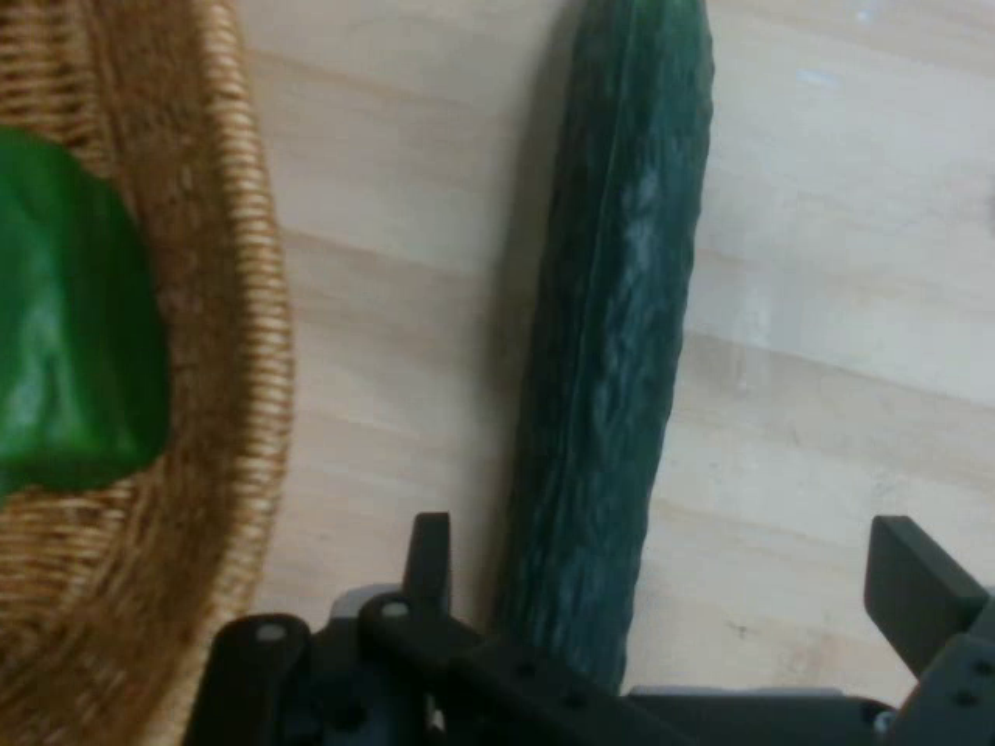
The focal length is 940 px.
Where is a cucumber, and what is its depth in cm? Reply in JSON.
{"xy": [633, 139], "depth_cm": 23.6}
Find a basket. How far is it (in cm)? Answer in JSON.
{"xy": [122, 575], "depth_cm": 24.1}
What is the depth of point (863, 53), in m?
0.283
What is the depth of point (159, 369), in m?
0.231
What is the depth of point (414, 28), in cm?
27.3
